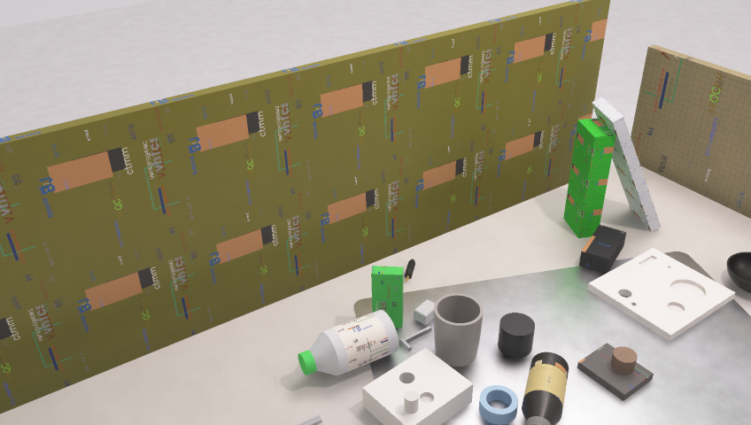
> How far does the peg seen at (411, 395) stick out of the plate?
22 millimeters
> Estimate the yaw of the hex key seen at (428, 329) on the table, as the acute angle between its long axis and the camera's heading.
57°
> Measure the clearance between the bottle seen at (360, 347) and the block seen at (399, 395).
30 millimeters
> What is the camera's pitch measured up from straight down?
58°
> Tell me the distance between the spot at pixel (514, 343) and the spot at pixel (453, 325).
101 millimeters
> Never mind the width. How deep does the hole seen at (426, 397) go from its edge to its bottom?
7 millimeters
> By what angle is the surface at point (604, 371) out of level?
0°
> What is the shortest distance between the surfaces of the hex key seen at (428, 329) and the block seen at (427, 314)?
8 millimeters
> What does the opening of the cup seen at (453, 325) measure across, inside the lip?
57 millimeters
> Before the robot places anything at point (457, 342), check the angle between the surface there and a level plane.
87°
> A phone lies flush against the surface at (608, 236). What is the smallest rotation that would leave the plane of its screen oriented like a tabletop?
0°
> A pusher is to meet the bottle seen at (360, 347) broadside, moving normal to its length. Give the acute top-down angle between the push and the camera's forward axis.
29°
